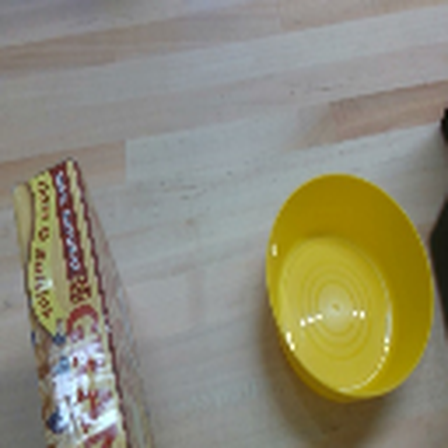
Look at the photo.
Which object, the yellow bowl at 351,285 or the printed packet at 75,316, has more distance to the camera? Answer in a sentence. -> The more distant is the yellow bowl.
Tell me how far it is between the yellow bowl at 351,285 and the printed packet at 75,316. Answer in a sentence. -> It comes to 9 inches.
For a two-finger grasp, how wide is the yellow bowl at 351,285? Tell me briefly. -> Around 5 inches across.
